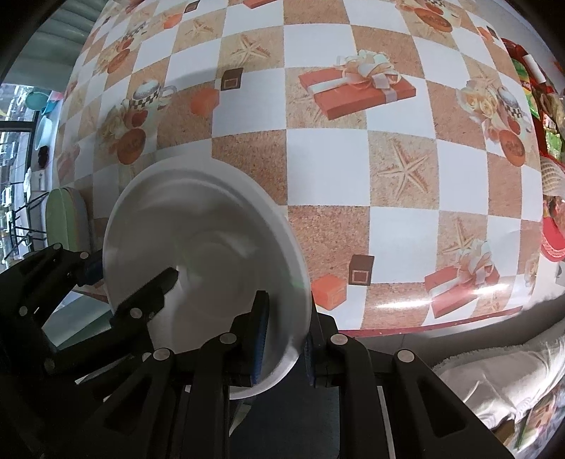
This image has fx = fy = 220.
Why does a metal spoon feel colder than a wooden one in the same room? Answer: Metal conducts heat away from your hand faster than wood does.
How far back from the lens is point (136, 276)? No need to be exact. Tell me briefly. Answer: The camera is 14 cm from point (136, 276).
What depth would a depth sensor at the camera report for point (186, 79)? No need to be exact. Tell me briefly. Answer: I'd say 16 cm.
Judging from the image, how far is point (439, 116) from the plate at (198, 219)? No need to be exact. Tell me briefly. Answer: Close to 23 cm.
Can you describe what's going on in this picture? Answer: A black robotic gripper is at a round white dish above a table covered with a brown and white checked pattern of starfish and gift boxes.
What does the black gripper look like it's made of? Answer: Mostly black plastic
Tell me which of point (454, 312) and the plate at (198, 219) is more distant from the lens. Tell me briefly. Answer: Point (454, 312) is the farther one.
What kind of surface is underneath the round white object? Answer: A table with a checked, patterned covering
